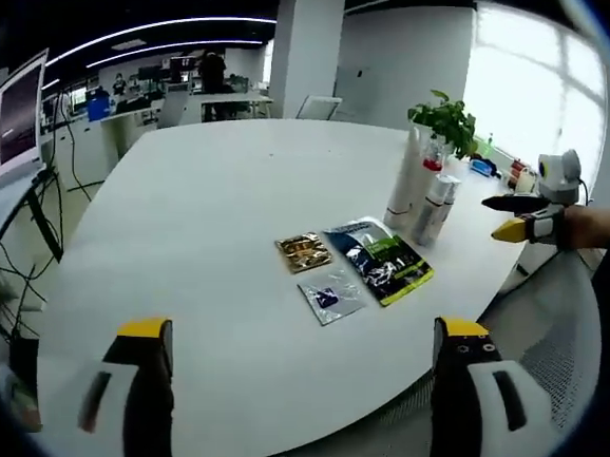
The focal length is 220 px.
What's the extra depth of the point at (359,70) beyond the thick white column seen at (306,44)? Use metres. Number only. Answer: 0.62
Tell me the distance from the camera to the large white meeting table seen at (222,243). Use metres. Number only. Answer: 0.30
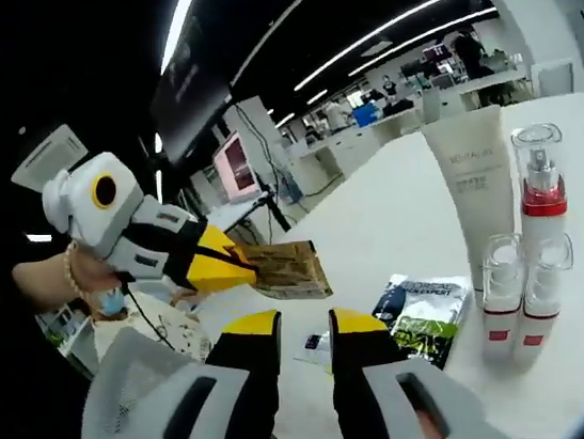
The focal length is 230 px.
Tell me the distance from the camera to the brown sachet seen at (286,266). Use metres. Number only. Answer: 0.15
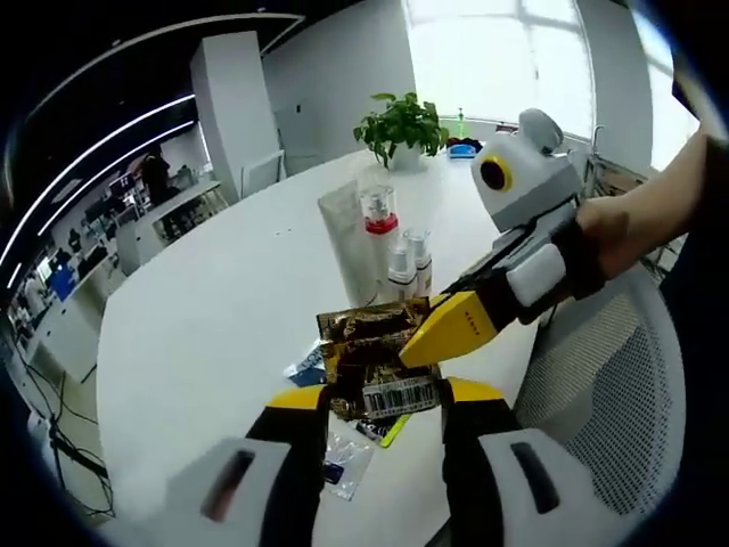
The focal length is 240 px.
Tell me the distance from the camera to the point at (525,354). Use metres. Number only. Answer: 0.25
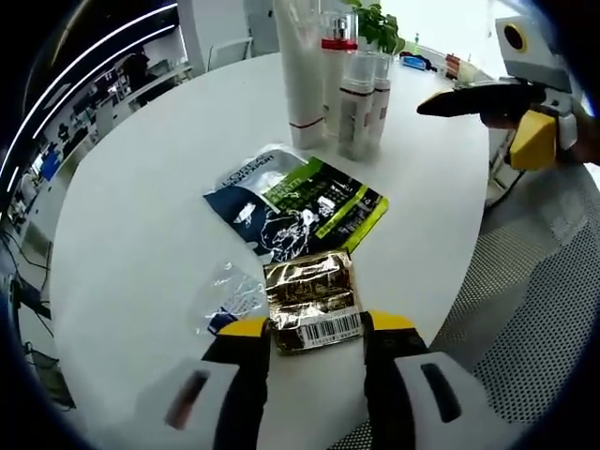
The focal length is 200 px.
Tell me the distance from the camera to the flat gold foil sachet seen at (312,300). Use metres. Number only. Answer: 0.12
